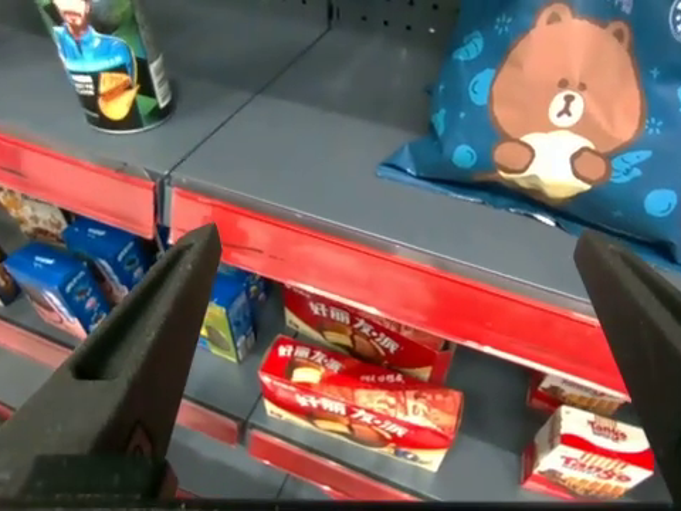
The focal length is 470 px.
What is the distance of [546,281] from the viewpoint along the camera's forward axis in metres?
0.253

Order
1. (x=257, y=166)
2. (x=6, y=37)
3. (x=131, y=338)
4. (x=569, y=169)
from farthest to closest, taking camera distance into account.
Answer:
1. (x=6, y=37)
2. (x=257, y=166)
3. (x=569, y=169)
4. (x=131, y=338)

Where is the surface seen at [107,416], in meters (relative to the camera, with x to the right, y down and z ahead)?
(-0.034, 0.023, 0.069)

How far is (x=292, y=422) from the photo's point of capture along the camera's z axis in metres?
0.609

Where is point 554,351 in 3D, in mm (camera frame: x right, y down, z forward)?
(121, 54, 254)

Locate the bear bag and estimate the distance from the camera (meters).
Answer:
[583,114], 0.237 meters

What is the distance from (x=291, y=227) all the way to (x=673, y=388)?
237mm

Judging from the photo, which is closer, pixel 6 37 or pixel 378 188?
pixel 378 188

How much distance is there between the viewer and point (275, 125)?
0.367 meters

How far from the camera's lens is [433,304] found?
0.893ft

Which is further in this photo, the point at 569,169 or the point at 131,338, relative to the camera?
the point at 569,169

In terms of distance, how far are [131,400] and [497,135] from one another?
0.240m

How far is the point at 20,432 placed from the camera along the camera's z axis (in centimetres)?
6.7

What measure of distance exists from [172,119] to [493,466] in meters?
0.533

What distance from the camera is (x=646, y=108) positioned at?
9.19 inches

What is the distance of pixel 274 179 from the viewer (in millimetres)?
320

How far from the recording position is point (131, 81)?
0.330 meters

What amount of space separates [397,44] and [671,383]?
0.460 metres
